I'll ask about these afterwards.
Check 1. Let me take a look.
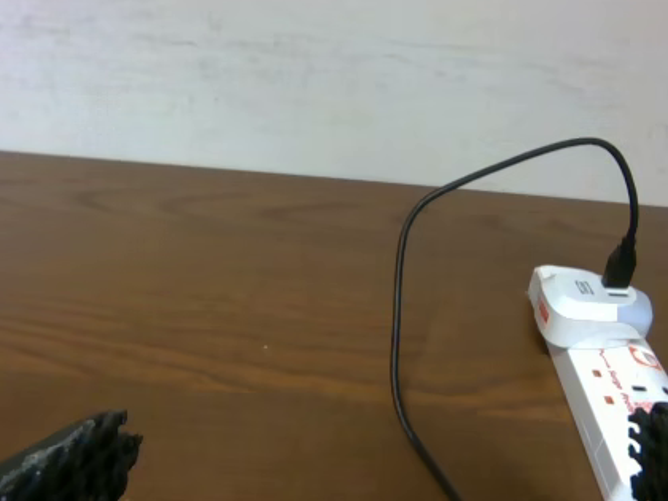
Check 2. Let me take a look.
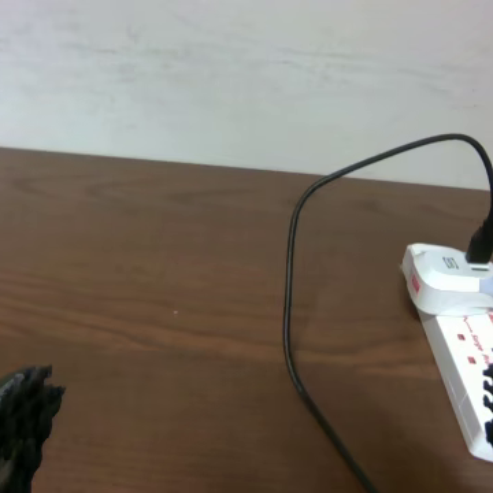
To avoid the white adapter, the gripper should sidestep left.
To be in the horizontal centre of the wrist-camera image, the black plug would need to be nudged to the left.
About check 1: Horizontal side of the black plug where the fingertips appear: left
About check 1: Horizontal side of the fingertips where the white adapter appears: right
